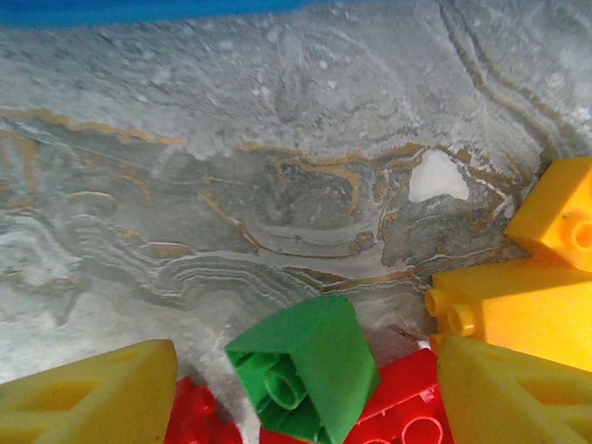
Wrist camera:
To widen the gripper's gap from the blue tray seen at 21,18, is a move to the left or to the right needed? Answer: Right
Which way, left or right, should the blue tray seen at 21,18 be dragged across the image to reach the green lego seen at 305,365? Answer: Right
To land on the blue tray seen at 21,18, should the green lego seen at 305,365 move up or down on screen? Answer: Up
